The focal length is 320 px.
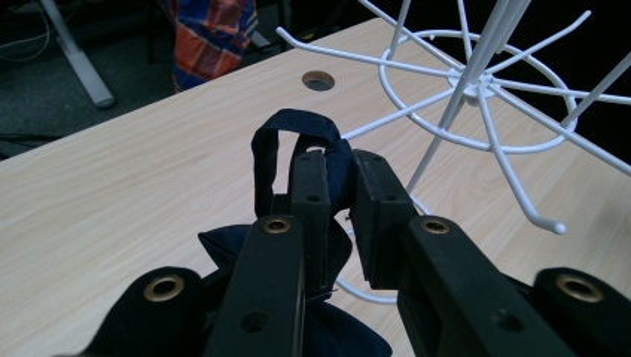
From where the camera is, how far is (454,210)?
1.218ft

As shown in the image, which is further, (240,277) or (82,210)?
(82,210)

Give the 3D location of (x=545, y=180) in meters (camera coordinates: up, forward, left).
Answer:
(-0.002, 0.420, -0.301)

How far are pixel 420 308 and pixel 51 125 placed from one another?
1.45 meters

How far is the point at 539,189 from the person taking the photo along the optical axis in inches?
16.11

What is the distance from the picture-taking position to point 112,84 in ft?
4.18

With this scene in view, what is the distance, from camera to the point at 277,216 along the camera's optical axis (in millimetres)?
79

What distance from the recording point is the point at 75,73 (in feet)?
4.24

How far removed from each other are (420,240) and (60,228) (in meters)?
0.35

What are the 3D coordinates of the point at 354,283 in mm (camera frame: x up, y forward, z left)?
(-99, 304, -37)

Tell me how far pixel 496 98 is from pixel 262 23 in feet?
4.63

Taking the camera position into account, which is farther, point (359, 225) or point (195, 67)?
point (195, 67)

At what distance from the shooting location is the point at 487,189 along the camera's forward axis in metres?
0.40

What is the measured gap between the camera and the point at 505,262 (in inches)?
13.36

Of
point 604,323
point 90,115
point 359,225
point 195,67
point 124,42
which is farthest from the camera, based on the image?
point 124,42

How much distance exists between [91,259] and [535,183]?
505mm

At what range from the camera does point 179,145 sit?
1.237ft

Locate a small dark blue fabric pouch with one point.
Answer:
(340, 179)
